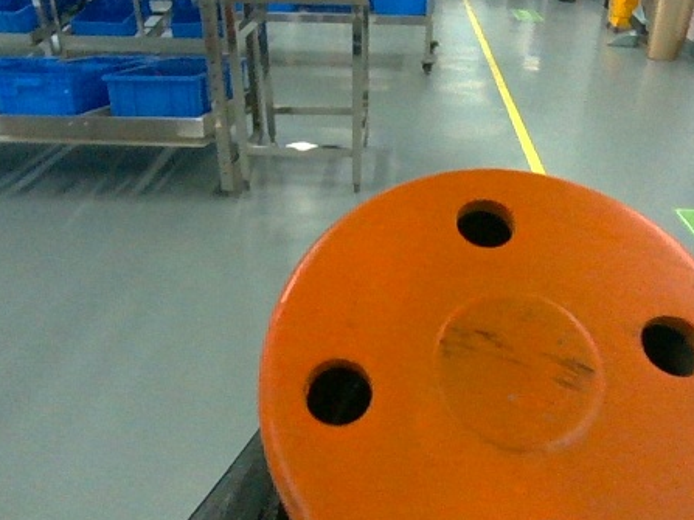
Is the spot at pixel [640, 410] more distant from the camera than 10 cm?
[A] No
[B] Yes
A
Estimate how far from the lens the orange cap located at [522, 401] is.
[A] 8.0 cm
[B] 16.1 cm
A
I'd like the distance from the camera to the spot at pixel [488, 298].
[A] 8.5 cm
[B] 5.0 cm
A
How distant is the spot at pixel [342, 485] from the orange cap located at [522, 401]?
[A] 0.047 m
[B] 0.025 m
B
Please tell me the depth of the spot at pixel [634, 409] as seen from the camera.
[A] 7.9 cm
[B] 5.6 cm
A
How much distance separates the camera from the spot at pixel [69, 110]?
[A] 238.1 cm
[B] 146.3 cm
A
